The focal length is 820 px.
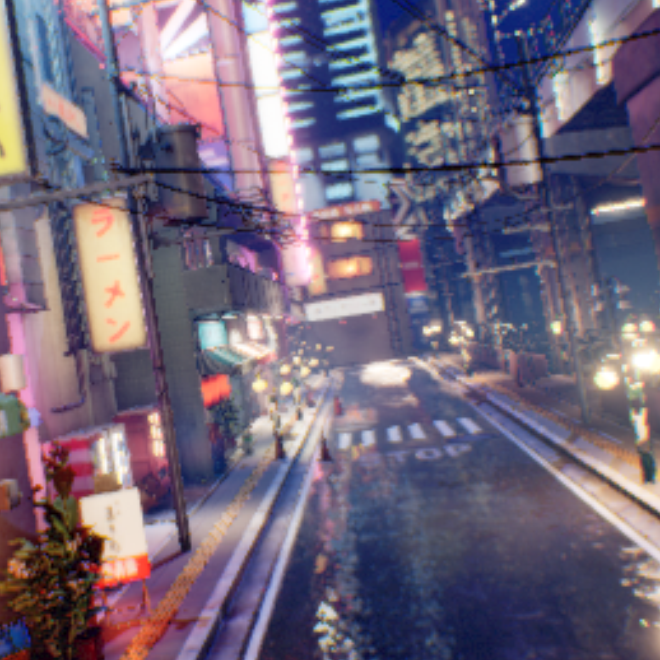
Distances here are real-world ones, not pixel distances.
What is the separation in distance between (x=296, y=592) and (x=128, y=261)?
27.7ft

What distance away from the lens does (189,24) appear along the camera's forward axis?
41.4 m

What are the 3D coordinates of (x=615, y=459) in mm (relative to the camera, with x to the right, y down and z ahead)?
(5325, 2502, 17256)

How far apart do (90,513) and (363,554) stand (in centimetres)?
471

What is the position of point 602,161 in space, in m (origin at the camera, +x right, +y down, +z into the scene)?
(9.87, -6.41, 33.15)

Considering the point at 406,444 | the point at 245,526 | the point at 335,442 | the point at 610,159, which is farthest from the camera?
the point at 610,159

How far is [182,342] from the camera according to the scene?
21.1 m

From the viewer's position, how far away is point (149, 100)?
132 feet

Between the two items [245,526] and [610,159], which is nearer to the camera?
[245,526]

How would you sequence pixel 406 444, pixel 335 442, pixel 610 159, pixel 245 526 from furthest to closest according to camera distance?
1. pixel 610 159
2. pixel 335 442
3. pixel 406 444
4. pixel 245 526

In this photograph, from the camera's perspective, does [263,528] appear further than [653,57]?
No

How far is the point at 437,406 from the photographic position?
31618mm

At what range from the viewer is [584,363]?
32.0 meters

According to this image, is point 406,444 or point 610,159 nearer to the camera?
point 406,444

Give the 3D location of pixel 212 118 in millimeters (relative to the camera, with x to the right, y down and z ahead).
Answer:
(-6279, -10956, 41428)

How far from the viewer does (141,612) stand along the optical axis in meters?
10.8

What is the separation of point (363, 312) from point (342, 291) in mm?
2337

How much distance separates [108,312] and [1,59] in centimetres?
870

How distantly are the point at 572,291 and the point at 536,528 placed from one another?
69.3 feet

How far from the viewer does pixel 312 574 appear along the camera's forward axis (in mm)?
12487

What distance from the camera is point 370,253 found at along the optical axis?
67481mm

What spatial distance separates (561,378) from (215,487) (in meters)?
16.2

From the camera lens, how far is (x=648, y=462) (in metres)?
15.0
